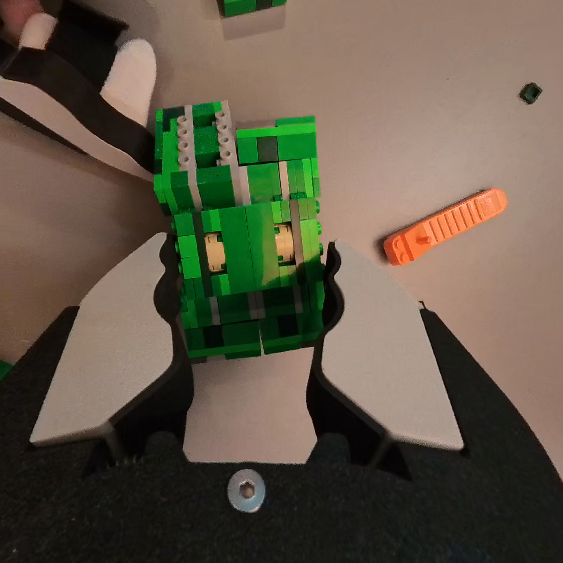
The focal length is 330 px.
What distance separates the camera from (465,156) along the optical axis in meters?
0.192

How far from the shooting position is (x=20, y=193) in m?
0.160

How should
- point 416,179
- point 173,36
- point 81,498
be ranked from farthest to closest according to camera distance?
point 416,179
point 173,36
point 81,498

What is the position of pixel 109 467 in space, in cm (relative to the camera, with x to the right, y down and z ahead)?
(-3.4, 3.6, 6.3)

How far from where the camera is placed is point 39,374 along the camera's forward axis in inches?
2.63

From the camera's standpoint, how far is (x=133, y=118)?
0.450 ft

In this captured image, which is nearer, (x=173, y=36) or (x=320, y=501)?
(x=320, y=501)

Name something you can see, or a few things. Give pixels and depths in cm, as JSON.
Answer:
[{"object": "green lego build", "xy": [240, 233], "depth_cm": 11.9}]

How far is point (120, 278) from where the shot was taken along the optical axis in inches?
3.76

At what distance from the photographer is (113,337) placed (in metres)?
0.077

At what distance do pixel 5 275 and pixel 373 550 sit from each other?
0.208 metres

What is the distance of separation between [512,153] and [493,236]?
0.047 meters

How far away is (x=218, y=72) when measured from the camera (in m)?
0.164

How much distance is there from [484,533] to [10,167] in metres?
0.225

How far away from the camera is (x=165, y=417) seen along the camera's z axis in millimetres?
71

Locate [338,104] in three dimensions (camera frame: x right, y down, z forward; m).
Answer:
(0.029, -0.097, 0.176)

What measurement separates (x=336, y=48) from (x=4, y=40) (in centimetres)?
15.0

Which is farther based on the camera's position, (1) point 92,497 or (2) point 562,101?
(2) point 562,101
